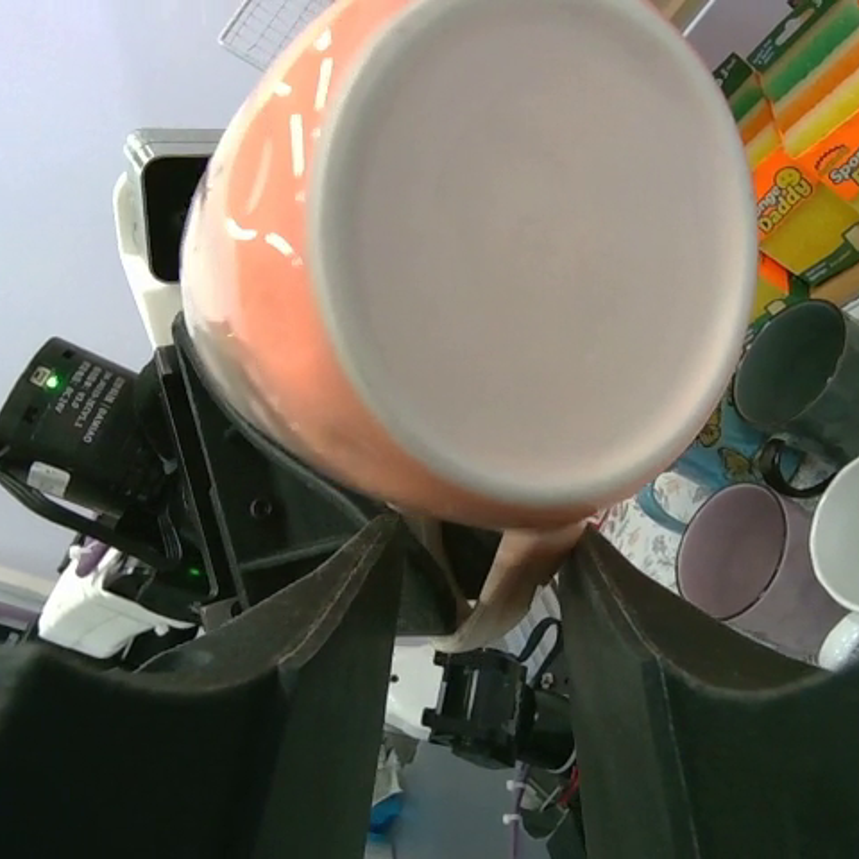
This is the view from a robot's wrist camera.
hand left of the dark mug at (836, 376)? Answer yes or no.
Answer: Yes.
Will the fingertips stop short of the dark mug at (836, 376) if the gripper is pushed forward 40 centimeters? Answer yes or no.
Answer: No.
